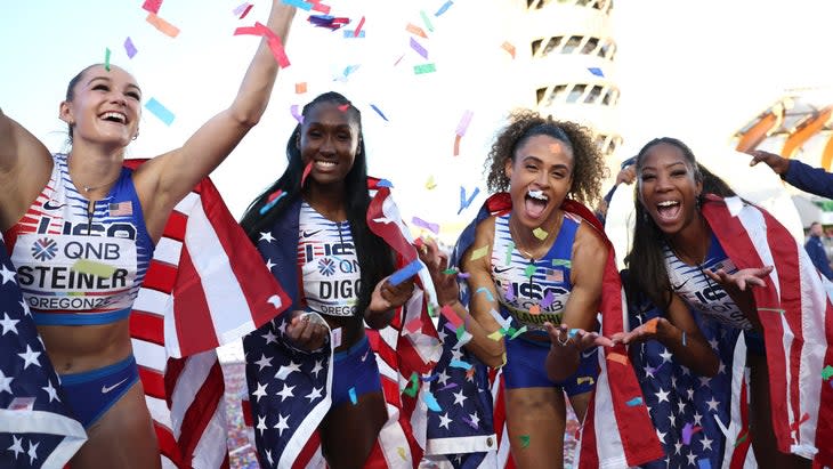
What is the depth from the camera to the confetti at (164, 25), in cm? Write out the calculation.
Edge pixels: (147, 15), (177, 35)
True span parallel to the image plane ≈ 13.4 cm
Span in the image = √((177 − 147)² + (35 − 15)²) = 36 px
Focal length ≈ 860 px
Distance from the camera = focal length × true span / span in the image = 860 × 13.4 / 36 = 320.1 cm
